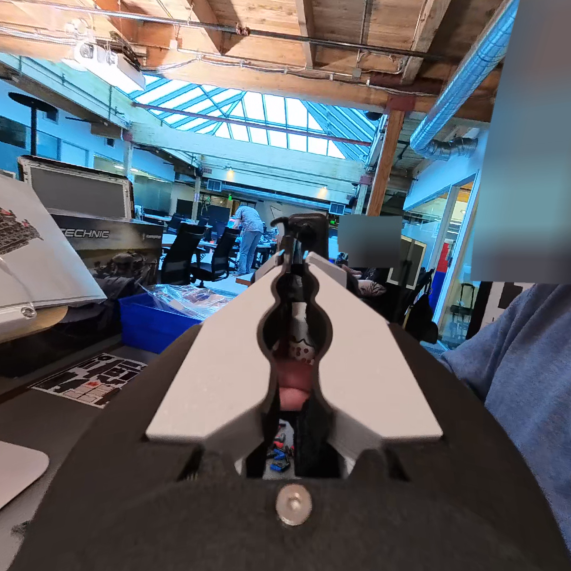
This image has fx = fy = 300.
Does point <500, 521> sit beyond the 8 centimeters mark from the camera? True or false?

False.

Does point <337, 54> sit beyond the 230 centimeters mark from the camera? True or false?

True.

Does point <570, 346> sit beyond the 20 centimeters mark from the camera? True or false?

True.

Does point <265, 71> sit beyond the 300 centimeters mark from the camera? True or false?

True.

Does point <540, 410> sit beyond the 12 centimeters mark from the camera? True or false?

True.

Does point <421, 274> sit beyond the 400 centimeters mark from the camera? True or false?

False.

